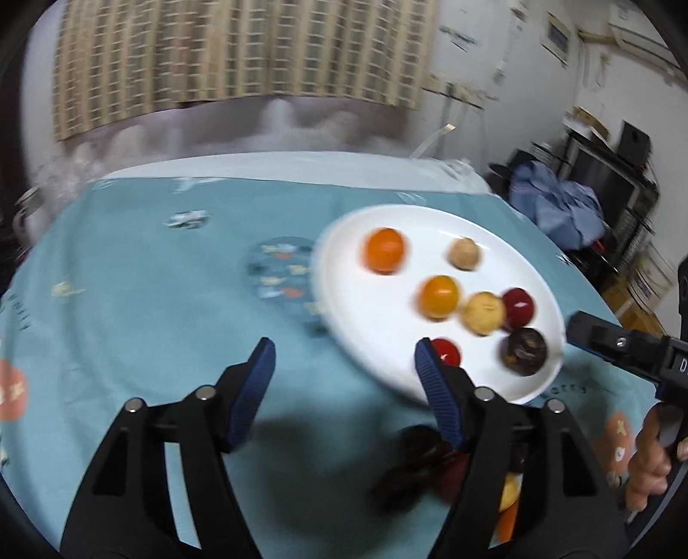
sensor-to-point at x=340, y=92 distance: 29.5 inches
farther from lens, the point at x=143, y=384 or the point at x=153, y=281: the point at x=153, y=281
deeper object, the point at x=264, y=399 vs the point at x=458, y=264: the point at x=458, y=264
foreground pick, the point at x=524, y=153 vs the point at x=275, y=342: the point at x=275, y=342
